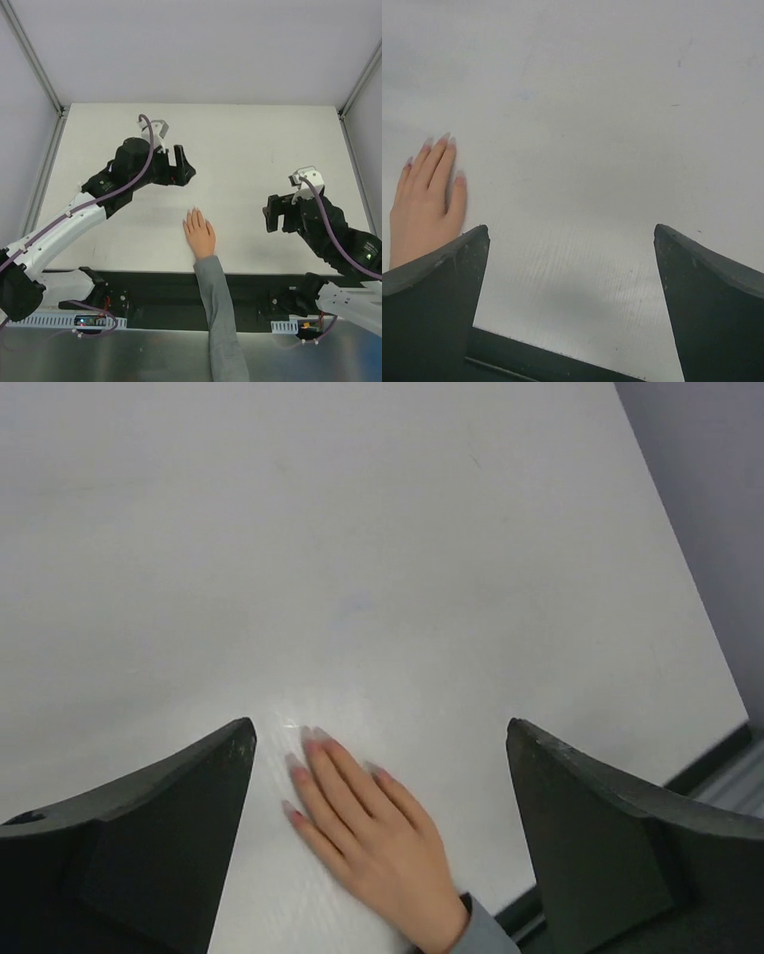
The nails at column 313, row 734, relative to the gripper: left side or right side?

Left.

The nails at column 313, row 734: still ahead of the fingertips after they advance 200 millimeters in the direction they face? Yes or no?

No.

